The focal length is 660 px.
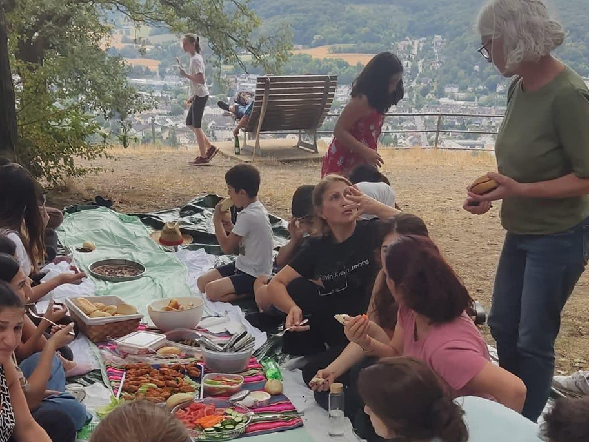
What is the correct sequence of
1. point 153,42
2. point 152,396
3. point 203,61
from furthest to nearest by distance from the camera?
point 153,42 > point 203,61 > point 152,396

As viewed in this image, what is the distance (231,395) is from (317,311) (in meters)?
0.62

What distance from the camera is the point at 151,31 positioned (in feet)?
43.2

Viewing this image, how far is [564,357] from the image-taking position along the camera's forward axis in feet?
12.7

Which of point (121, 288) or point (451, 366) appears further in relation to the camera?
point (121, 288)

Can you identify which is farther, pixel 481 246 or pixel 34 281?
pixel 481 246

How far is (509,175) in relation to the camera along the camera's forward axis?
8.57ft

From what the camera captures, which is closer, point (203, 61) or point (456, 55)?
point (203, 61)

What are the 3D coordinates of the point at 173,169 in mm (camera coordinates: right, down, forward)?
(-1674, -716, 9198)

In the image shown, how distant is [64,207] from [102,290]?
2249 mm

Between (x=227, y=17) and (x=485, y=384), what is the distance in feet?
29.7

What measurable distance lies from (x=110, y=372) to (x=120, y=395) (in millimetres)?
261

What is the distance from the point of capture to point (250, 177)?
14.1 ft

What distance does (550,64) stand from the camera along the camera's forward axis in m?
2.45

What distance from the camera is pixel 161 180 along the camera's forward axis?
833cm

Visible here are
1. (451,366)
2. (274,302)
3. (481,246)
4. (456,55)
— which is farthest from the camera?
(456,55)

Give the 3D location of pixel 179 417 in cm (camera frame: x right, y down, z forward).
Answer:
(-50, 85, 286)

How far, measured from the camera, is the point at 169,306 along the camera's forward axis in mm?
3862

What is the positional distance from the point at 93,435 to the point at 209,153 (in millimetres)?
8052

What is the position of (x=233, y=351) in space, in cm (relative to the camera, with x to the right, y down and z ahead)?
(-32, 67, 341)

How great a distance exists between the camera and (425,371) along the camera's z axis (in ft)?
5.92

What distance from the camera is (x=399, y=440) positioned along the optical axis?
6.44ft

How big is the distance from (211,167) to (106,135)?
2.12 metres
